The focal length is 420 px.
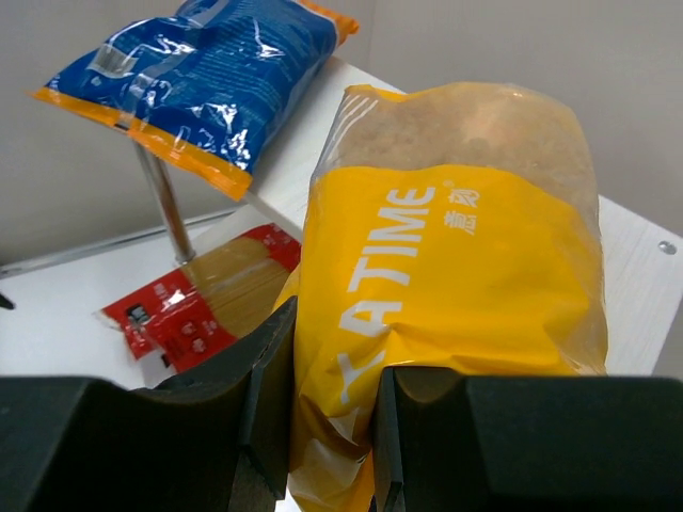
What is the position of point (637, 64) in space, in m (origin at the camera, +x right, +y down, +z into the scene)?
(0.274, -0.180, 0.396)

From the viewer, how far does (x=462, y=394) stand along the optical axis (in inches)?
1.50

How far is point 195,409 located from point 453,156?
0.398ft

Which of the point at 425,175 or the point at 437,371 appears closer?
the point at 437,371

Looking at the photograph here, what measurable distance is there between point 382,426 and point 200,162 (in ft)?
0.85

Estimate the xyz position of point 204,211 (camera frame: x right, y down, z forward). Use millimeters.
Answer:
(-275, -77, 783)

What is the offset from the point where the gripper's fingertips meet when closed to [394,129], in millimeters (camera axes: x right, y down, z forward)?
(22, -66, 9)

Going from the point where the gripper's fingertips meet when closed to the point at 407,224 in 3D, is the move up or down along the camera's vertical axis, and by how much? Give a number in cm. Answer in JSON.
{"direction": "up", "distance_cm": 2.7}

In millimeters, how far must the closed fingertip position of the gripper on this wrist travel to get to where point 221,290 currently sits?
410

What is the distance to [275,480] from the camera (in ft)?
0.33

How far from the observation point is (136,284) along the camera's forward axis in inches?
25.95

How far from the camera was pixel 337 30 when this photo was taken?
16.02 inches

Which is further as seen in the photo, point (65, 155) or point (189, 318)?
point (65, 155)

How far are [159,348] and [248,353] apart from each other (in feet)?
1.49

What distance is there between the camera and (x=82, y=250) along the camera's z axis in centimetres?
69.5

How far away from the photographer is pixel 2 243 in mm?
663

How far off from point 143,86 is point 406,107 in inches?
9.11

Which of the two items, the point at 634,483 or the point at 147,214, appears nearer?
the point at 634,483

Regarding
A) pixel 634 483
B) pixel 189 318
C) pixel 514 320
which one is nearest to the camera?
pixel 634 483

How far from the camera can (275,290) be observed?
55.1 cm

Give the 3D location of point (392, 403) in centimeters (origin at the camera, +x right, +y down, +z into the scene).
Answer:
(0.7, 2.5, 7.0)

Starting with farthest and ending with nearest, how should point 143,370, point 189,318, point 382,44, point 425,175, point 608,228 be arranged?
point 382,44 > point 143,370 > point 189,318 > point 608,228 > point 425,175

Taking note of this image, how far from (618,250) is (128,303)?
536mm

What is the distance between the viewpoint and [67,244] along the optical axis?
28.27 inches

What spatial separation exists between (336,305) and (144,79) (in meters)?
0.29

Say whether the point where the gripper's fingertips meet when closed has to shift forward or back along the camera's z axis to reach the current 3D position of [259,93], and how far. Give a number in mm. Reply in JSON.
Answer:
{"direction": "forward", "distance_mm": 168}

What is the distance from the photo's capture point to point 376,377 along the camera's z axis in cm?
9.9
